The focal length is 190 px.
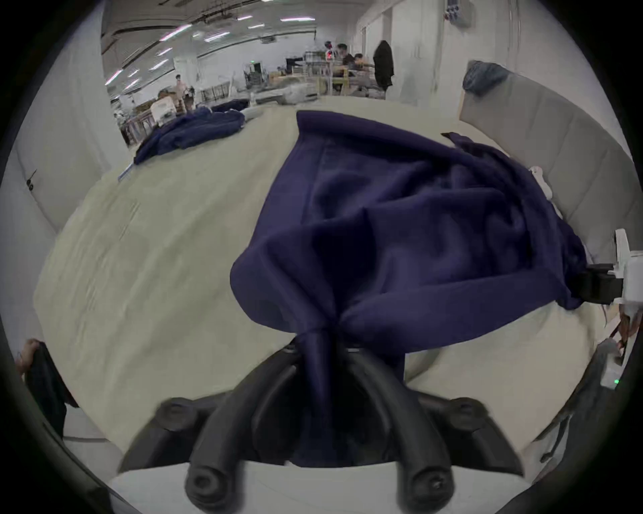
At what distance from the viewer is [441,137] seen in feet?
1.165

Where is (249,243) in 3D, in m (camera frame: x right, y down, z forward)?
(-0.063, -0.013, 0.160)

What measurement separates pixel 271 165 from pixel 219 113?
0.340 meters

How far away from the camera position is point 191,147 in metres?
0.332

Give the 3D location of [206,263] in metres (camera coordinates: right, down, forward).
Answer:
(-0.101, 0.005, 0.149)

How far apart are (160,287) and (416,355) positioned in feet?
0.715

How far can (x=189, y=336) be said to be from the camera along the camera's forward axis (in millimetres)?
113

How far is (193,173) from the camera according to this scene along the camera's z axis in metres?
0.248

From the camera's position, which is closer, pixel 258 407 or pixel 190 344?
pixel 258 407

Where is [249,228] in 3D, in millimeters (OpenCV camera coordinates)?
(-68, -28, 171)

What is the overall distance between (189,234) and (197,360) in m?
0.129

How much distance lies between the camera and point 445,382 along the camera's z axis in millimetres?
97

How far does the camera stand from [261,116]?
430 mm

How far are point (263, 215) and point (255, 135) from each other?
10.44 inches

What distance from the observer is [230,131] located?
0.332 metres

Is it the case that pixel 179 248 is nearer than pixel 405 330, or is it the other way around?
pixel 405 330

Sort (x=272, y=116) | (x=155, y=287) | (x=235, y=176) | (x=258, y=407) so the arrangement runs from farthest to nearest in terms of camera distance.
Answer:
(x=272, y=116)
(x=235, y=176)
(x=155, y=287)
(x=258, y=407)

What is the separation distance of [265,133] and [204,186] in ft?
0.632

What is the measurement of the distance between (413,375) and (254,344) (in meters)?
0.109

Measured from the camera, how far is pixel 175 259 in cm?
15.1

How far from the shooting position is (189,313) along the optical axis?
0.404 feet

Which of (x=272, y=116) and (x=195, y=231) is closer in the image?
(x=195, y=231)

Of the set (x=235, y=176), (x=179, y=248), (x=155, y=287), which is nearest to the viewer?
(x=155, y=287)
